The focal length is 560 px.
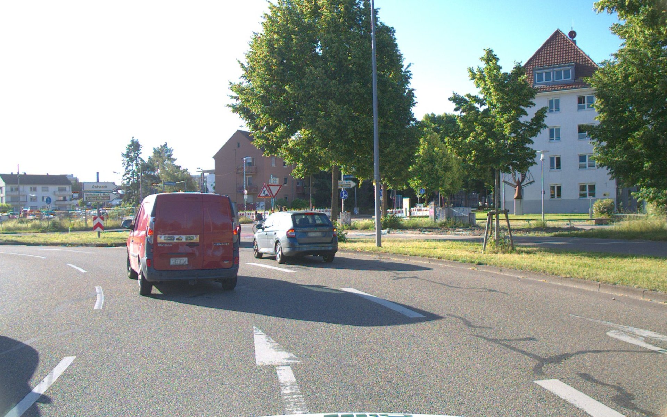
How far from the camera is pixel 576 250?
16.4 m

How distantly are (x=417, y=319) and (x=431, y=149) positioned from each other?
216 feet

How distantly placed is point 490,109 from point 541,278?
22.7 feet

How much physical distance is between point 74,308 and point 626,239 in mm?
17213

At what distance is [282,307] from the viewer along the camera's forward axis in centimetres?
860

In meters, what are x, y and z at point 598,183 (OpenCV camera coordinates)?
(24.71, -1.95, 53.48)

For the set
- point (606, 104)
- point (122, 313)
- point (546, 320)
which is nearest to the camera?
point (546, 320)

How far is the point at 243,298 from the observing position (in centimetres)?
952

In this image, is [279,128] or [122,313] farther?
[279,128]

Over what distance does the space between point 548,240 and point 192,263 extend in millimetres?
14851

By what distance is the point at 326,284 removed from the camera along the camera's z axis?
36.1 feet

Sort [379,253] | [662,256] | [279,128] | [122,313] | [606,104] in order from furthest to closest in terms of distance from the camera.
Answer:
[279,128], [606,104], [379,253], [662,256], [122,313]

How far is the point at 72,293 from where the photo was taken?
1046 cm

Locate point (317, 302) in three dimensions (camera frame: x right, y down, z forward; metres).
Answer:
(-0.34, 1.50, 9.06)

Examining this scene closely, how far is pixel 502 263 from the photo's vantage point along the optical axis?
1354 cm

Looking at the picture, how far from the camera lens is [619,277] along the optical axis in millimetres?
10548

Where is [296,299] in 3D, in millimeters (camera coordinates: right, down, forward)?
(-717, 1509, 9474)

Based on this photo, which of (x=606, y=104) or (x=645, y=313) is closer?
(x=645, y=313)

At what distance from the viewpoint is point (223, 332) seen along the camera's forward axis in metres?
6.87

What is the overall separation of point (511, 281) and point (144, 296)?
6.95 meters

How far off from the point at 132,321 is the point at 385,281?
527 centimetres

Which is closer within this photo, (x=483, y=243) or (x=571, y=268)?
(x=571, y=268)

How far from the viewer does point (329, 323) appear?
7.45 meters
